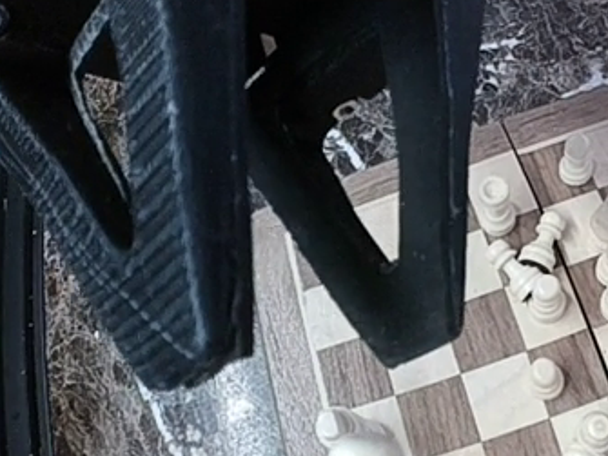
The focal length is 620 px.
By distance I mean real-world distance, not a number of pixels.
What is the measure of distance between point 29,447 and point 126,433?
74mm

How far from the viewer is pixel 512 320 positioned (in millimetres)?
255

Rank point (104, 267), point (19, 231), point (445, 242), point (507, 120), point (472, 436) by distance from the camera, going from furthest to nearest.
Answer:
point (19, 231)
point (507, 120)
point (472, 436)
point (445, 242)
point (104, 267)

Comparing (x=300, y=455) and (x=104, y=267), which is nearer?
(x=104, y=267)

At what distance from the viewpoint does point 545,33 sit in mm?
343

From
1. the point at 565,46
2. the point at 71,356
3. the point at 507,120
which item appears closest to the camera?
the point at 507,120

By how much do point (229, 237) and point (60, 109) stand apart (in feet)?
0.141

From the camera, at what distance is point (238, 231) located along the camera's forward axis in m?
0.062

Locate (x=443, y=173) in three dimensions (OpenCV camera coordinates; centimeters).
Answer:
(2.2, -0.9, 9.8)

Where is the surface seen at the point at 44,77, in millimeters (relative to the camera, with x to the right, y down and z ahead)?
(-41, -24, 91)

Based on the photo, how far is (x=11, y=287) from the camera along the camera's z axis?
1.306ft

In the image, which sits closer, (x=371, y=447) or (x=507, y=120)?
(x=371, y=447)

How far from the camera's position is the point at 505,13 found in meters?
0.358

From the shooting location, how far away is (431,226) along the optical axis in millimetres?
98

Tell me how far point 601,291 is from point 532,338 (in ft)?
0.122

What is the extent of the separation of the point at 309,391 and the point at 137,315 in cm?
21.8

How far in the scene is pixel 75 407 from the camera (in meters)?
0.342

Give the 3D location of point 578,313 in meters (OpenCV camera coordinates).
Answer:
(0.116, 0.037, 0.246)

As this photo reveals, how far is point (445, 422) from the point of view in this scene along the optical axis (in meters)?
0.247

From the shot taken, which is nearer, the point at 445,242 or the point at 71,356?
the point at 445,242

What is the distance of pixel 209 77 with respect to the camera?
6.2 centimetres

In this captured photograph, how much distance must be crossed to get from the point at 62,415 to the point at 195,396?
9.3 cm
